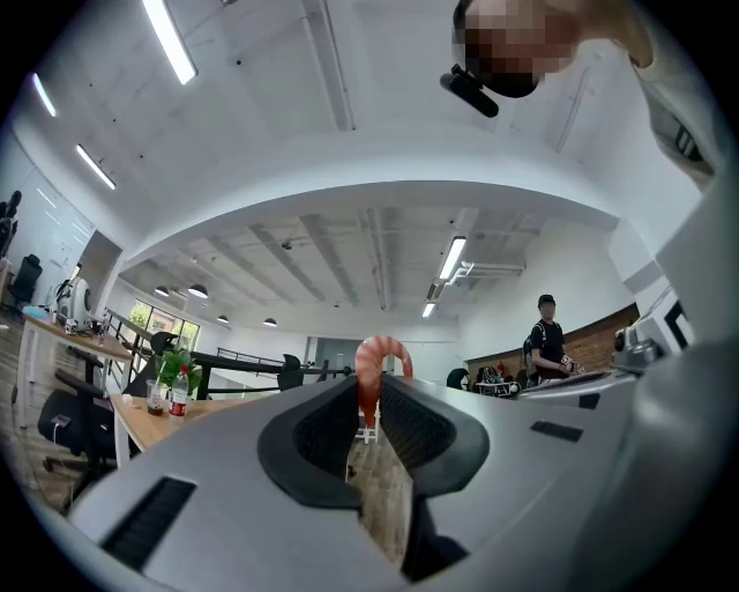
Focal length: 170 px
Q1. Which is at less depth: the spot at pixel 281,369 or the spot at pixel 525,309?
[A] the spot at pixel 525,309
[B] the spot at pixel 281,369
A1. [B]

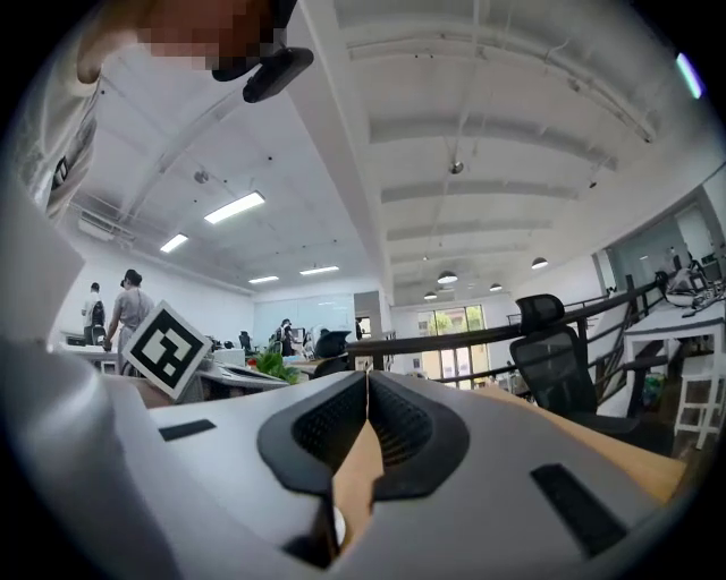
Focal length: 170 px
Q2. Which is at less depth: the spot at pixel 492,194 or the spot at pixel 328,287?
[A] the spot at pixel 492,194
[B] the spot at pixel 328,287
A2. [A]

